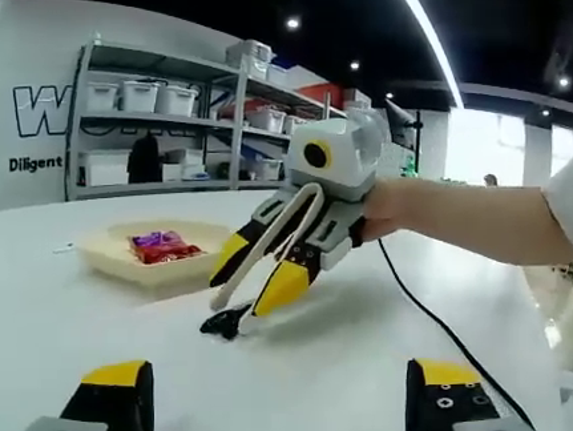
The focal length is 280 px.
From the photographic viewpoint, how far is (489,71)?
332.6 centimetres

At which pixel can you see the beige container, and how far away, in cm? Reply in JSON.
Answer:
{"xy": [120, 265], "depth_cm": 25.1}

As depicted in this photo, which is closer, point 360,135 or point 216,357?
point 216,357

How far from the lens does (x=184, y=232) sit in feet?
1.410

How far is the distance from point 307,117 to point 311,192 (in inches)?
164.82

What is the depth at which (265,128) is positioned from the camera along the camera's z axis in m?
3.184

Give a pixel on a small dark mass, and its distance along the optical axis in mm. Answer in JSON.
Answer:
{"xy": [222, 322], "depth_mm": 206}

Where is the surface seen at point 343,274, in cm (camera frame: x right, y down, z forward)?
(7.5, 7.6, 35.6)

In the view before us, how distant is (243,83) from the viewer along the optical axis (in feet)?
8.620

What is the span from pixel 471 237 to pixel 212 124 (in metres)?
2.494

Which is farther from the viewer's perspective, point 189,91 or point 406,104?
point 406,104

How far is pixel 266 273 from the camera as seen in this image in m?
0.341

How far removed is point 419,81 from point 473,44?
1.678 metres

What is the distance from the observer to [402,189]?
28.5cm

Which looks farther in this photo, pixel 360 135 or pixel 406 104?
pixel 406 104

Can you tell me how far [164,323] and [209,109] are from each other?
3227mm

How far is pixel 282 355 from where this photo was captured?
182 mm

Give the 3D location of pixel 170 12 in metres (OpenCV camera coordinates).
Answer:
(-1.242, -2.295, 2.324)

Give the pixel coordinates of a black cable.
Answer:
(458,342)

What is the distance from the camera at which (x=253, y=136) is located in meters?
3.232
